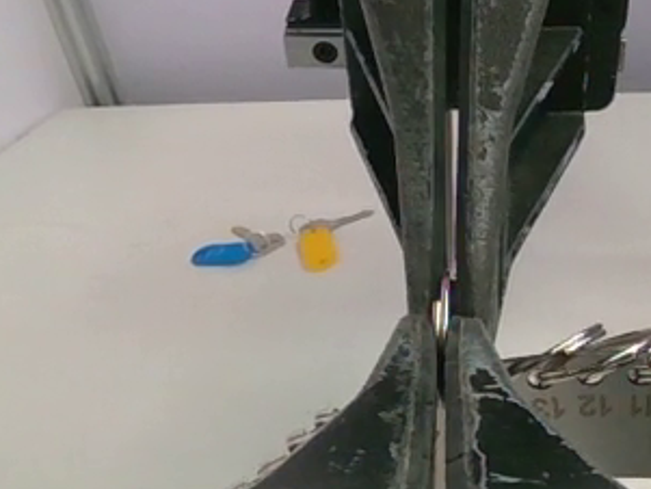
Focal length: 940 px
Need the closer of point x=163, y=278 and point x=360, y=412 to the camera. point x=360, y=412
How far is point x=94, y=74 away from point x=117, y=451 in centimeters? 60.1
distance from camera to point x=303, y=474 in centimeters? 8.6
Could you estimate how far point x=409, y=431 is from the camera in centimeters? 9.6
